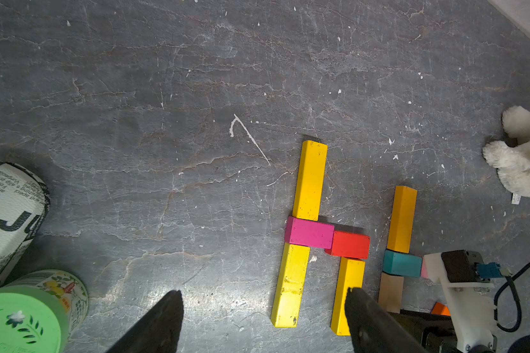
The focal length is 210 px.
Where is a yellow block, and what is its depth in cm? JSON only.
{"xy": [405, 200], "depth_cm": 31.7}
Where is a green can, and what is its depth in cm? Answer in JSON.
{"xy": [19, 322], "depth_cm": 14.4}
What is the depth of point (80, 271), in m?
0.196
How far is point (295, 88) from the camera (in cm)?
27.5
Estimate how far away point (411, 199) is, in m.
0.320
